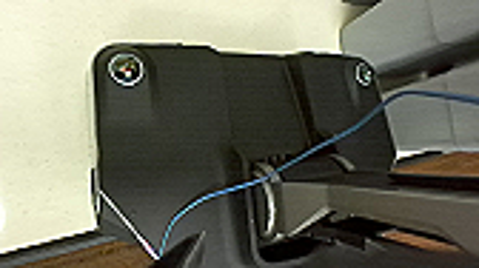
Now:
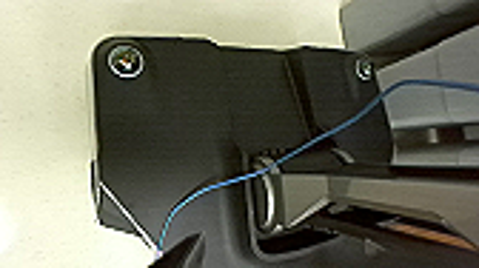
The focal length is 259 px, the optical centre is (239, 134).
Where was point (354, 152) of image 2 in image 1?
[355, 158]
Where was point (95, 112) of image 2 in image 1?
[95, 120]
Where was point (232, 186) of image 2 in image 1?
[231, 195]
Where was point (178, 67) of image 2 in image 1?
[178, 74]
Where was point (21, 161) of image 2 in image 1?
[21, 167]
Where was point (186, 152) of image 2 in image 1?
[186, 160]
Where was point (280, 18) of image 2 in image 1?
[280, 23]
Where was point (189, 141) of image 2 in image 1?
[189, 148]
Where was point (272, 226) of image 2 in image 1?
[272, 235]
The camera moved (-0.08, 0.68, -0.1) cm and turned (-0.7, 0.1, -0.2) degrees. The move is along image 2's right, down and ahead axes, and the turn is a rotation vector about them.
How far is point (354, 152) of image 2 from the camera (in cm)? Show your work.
Same point in image 1: (355, 158)
Lens distortion: small
Corrected for the turn = (355, 158) rotated by (0.7, -0.1, 0.2) degrees = (354, 155)
Disparity in y = 155 - 152 = 3 px, too small to triangulate
Estimated depth ≈ 57.9 cm
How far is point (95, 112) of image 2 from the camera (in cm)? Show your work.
Same point in image 1: (95, 120)
Lens distortion: small
Corrected for the turn = (95, 120) rotated by (0.7, -0.1, 0.2) degrees = (94, 116)
Disparity in y = 116 - 112 = 4 px, too small to triangulate
Estimated depth ≈ 40.8 cm
